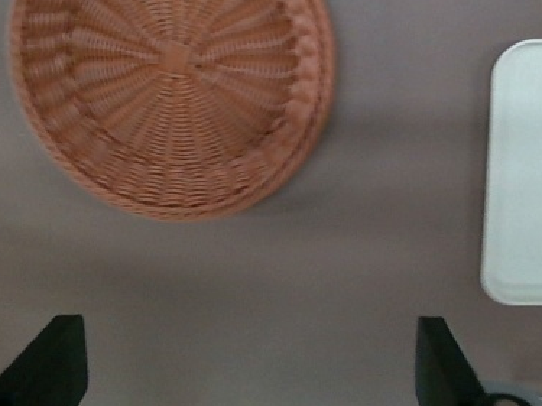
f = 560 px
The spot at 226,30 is 0.015 m above the table.
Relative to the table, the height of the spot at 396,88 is 0.000 m.
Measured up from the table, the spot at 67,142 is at 0.039 m.
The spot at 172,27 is 0.016 m above the table.
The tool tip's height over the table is 0.391 m.
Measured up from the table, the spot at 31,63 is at 0.043 m.
